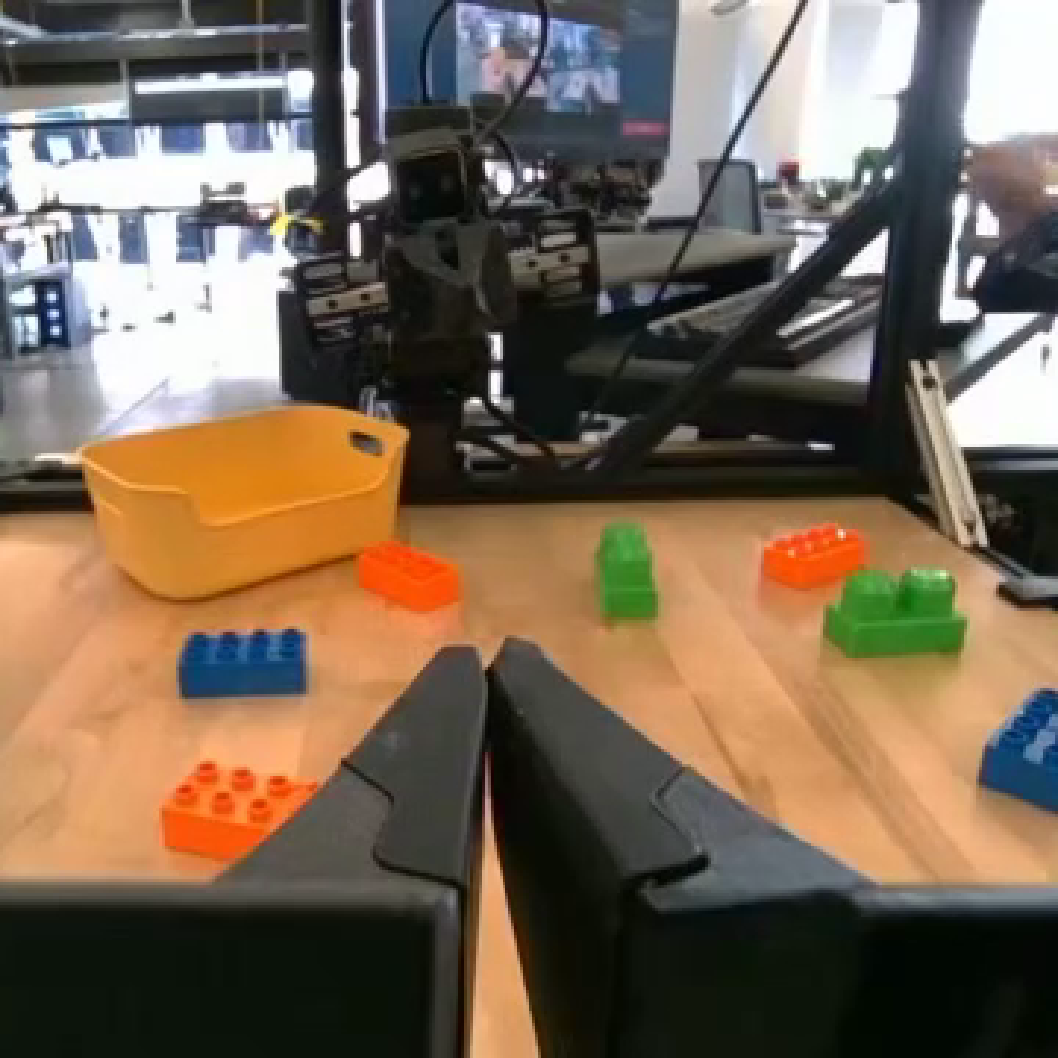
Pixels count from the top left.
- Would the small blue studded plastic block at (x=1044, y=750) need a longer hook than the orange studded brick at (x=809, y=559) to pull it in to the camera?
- No.
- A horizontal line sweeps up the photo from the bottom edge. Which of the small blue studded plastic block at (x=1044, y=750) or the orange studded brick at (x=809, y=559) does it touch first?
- The small blue studded plastic block.
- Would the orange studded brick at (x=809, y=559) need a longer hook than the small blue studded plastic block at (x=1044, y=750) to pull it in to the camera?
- Yes.
